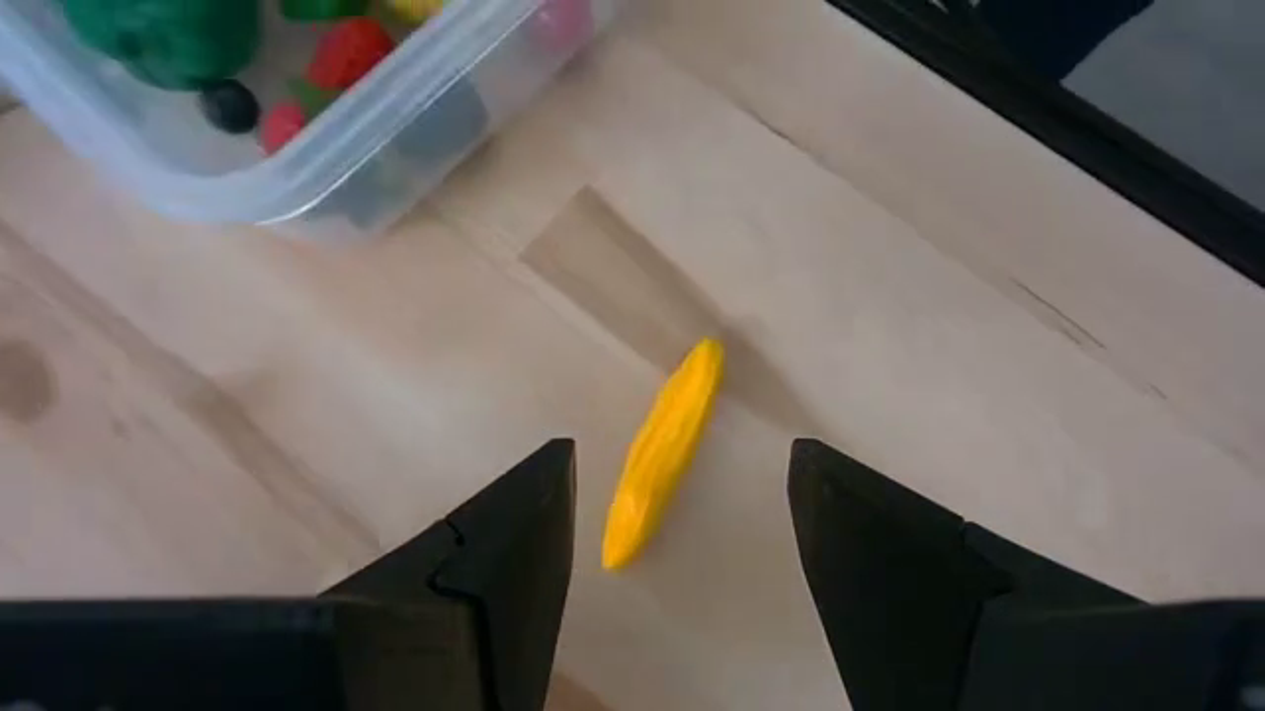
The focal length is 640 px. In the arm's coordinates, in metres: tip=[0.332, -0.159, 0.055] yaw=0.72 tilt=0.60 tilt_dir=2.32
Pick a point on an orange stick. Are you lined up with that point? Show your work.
Orange stick: pixel (663, 453)
Going straight down, the gripper lands at: (679, 491)
Gap right in the image ≈ -0.004 m
Gap up in the image ≈ 0.009 m
Image right, in the arm's axes = (cos(yaw), sin(yaw)) = (cos(0.72), sin(0.72)) = (0.752, 0.659)
Image up, in the arm's axes = (-sin(yaw), cos(yaw)) = (-0.659, 0.752)
Move = gap right × image right + gap up × image up = -0.004 × (0.752, 0.659) + 0.009 × (-0.659, 0.752) = (-0.009, 0.004) m
Target = tip + move = (0.332, -0.159) + (-0.009, 0.004) = (0.323, -0.155) m
Distance to move = √((-0.009)² + 0.004²) = 0.010 m
Lined up (within 0.02 m)? 0.010 < 0.02, so yes
